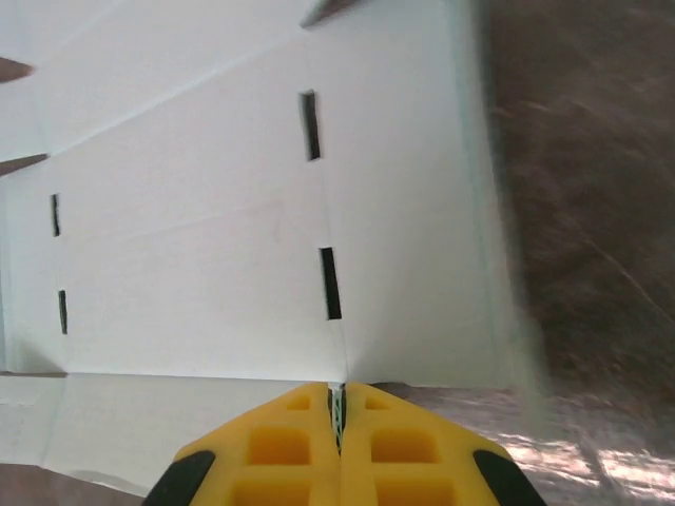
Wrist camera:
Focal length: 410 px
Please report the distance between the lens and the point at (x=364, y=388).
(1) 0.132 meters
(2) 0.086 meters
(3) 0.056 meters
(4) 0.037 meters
2
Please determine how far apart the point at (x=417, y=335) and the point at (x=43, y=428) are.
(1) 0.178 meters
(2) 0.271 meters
1
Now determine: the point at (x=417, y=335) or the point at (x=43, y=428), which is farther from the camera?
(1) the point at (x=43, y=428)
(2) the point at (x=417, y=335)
1
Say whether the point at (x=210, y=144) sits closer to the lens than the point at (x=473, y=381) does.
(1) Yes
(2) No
2
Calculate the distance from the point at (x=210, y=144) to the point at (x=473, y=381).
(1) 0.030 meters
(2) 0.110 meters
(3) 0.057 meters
2
